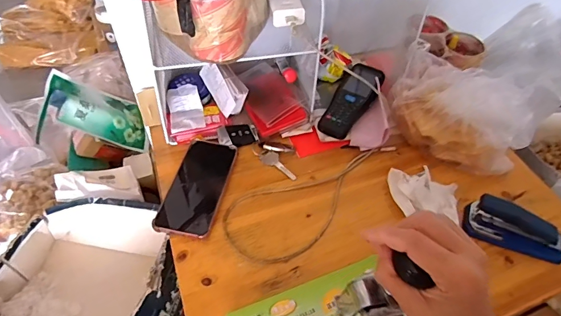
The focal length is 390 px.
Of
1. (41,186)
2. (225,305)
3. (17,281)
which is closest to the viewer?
(225,305)

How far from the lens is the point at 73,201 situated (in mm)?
783

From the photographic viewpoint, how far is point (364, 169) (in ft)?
2.040

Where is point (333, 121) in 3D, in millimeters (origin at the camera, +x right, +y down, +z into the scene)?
(86, -59, 632)

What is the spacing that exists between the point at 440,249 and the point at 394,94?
38.5cm

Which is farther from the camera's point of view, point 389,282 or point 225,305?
point 225,305

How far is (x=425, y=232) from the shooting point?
0.286m

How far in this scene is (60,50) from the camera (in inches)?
57.31

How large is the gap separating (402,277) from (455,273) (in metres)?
0.043

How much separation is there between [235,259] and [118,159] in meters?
0.629

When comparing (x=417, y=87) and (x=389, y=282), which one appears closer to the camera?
(x=389, y=282)

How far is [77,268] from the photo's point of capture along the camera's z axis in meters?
0.773

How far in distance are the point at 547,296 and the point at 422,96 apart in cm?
31.4

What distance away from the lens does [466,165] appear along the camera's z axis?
24.18 inches

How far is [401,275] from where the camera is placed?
296 millimetres

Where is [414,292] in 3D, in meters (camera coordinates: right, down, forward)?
(0.100, 0.100, 0.293)

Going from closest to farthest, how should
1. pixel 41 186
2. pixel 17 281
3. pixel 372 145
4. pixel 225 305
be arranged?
pixel 225 305 → pixel 372 145 → pixel 17 281 → pixel 41 186

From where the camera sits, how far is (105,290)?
29.01 inches

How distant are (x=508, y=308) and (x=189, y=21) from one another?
20.72 inches

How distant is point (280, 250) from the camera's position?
53.0cm

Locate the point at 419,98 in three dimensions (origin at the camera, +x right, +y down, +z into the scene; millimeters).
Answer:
(213, -92, 593)

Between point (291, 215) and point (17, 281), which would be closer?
point (291, 215)

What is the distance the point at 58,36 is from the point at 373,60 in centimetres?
123.1
